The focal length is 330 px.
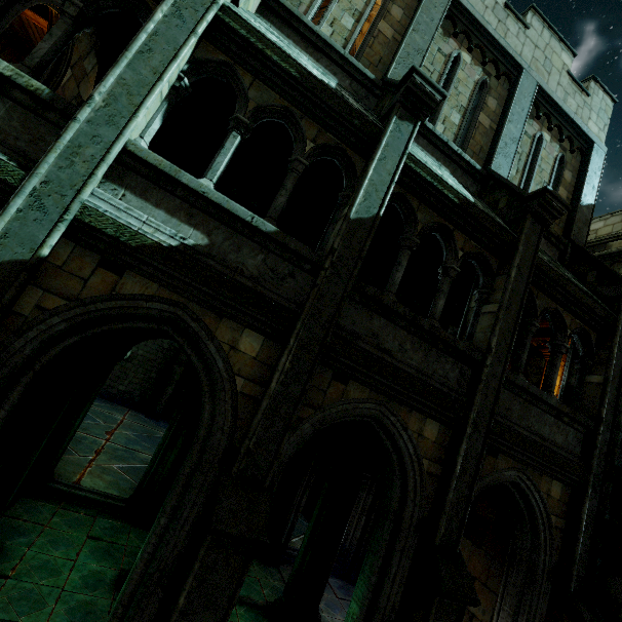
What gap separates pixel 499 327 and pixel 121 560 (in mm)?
8492

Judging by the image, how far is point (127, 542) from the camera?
7138 mm

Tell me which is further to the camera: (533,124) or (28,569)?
(533,124)

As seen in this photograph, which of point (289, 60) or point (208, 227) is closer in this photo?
point (208, 227)

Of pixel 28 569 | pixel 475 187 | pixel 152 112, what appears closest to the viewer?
pixel 152 112

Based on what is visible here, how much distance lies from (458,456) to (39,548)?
298 inches

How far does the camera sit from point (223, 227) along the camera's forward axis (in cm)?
423

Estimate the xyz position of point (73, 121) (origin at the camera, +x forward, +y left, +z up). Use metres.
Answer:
(3.47, 2.51, 1.99)

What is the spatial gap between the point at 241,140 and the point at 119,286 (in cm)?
265

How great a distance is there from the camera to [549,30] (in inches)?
369

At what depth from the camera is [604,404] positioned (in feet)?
21.3

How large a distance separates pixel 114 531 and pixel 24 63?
8604mm

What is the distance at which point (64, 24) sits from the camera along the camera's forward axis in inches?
154

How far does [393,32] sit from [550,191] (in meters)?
5.01

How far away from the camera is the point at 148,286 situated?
3847 millimetres

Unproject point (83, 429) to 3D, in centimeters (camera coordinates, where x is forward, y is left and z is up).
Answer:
(1196, 836, -436)

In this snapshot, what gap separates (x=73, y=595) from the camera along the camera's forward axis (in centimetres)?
526

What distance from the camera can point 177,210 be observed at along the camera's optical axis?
4036 millimetres

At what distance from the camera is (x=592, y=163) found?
9525 millimetres

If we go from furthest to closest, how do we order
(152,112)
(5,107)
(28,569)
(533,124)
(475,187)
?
(533,124) > (475,187) > (28,569) > (152,112) > (5,107)

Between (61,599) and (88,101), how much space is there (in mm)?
7144

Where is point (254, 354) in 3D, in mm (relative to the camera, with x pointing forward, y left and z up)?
(4243, 742, -568)

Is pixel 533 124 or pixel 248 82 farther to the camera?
pixel 533 124
